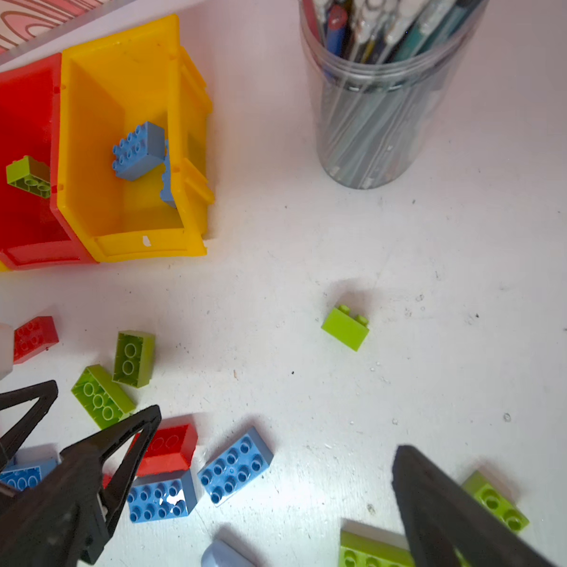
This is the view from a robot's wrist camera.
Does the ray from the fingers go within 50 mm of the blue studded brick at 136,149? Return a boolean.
False

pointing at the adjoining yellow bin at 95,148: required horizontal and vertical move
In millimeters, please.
Left: 140 mm; up: 57 mm.

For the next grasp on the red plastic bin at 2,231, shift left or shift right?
Left.

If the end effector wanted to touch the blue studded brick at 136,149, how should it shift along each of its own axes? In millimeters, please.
Left: 94 mm; up: 57 mm; forward: 259 mm.

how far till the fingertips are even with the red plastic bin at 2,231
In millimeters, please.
Around 274 mm.

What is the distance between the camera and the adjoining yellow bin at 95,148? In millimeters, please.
Around 316 mm.

